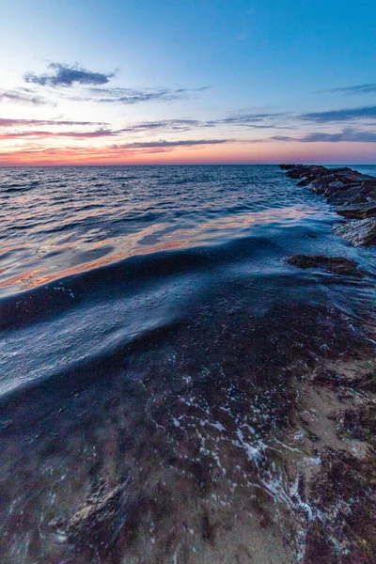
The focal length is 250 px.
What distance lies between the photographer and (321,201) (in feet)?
69.4

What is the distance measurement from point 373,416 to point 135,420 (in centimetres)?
286

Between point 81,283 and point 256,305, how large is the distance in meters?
4.57

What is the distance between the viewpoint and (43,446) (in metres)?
2.88

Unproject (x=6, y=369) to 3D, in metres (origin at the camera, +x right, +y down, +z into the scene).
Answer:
(-2.95, 1.42, 4.05)

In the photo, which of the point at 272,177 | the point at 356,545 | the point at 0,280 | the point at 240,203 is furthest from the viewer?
the point at 272,177

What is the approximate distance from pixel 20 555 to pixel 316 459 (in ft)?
9.25

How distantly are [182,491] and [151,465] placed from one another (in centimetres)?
40

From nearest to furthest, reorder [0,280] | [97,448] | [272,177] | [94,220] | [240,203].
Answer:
[97,448] < [0,280] < [94,220] < [240,203] < [272,177]

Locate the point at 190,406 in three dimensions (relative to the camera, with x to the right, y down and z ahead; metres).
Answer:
(0.03, 1.65, 3.30)

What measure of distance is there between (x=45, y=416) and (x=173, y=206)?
1792 centimetres

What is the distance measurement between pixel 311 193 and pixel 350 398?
94.7ft

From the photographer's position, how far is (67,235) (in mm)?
11938

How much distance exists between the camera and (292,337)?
444 cm

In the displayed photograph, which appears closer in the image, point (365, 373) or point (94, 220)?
point (365, 373)

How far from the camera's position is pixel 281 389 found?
348cm

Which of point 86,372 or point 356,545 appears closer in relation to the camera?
point 356,545

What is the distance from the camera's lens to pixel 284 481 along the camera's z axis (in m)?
2.47

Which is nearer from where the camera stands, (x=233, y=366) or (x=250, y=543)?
(x=250, y=543)

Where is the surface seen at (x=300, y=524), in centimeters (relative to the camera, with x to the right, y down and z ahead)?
(98, 211, 218)

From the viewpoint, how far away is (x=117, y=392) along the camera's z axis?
11.6 feet

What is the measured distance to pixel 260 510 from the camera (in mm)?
2281

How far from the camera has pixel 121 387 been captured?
11.9 feet
